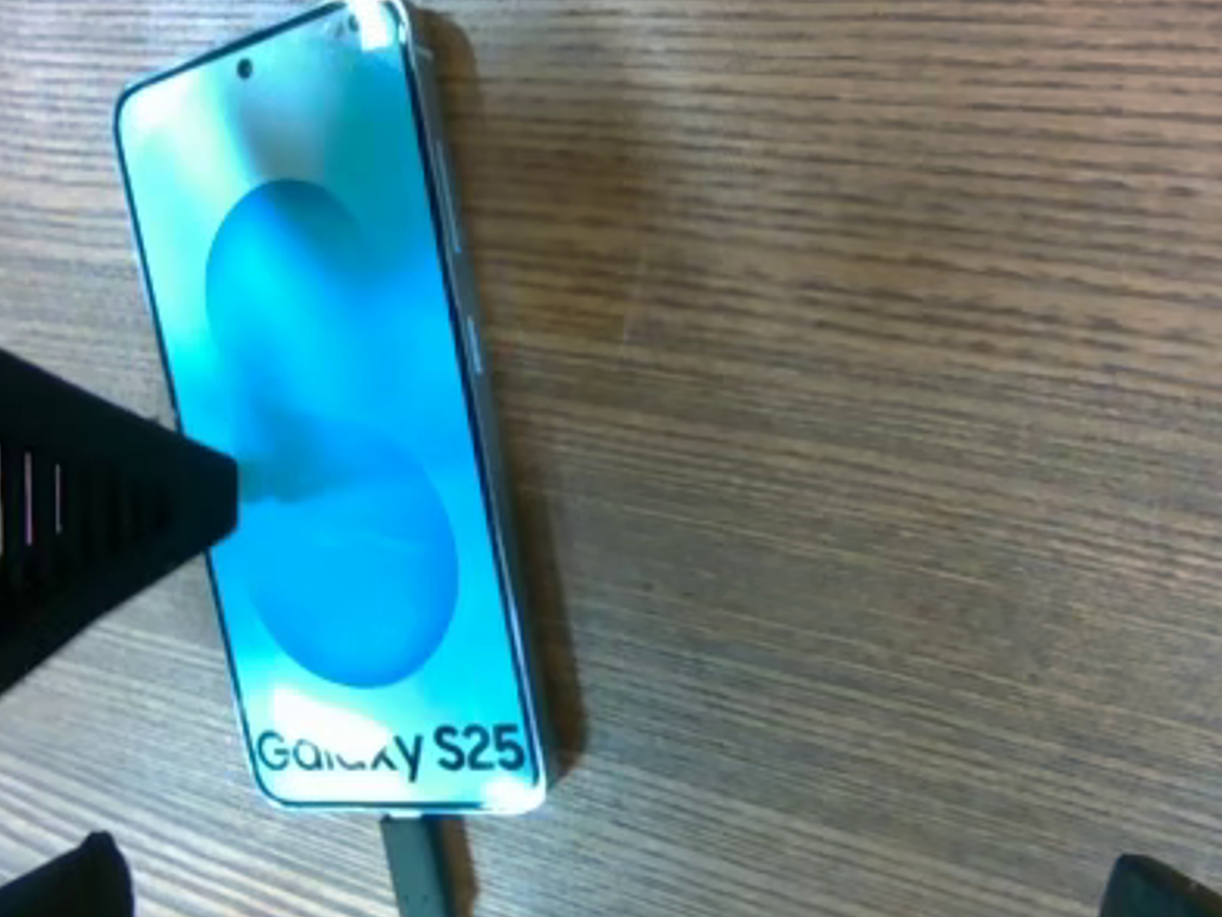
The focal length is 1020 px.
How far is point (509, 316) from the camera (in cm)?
17.9
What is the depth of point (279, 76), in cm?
17.7
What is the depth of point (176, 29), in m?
0.194
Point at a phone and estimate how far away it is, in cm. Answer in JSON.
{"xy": [282, 138], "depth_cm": 17.9}
